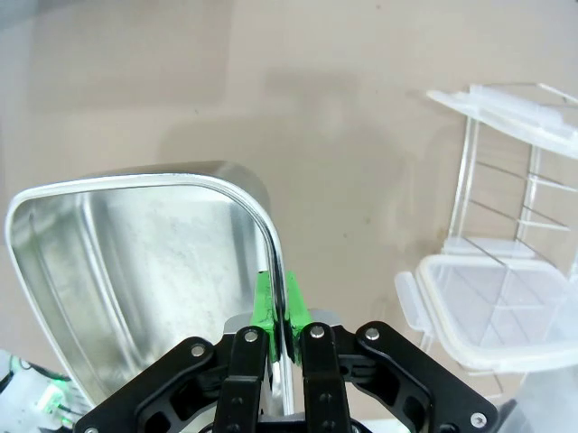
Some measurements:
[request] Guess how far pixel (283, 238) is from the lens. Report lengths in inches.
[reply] 12.8 in.
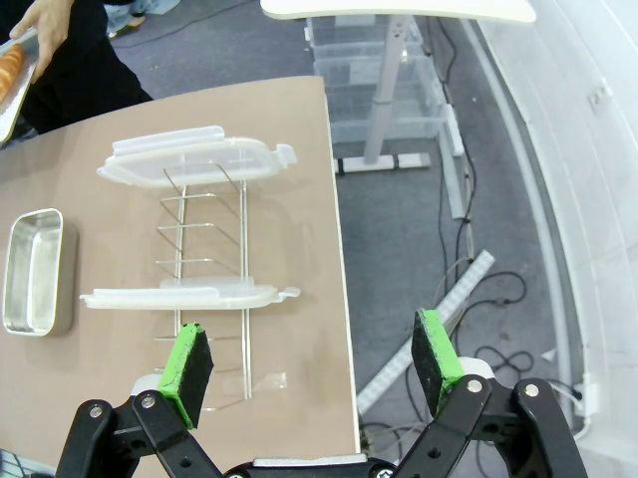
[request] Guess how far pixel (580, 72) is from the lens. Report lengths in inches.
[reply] 38.1 in.
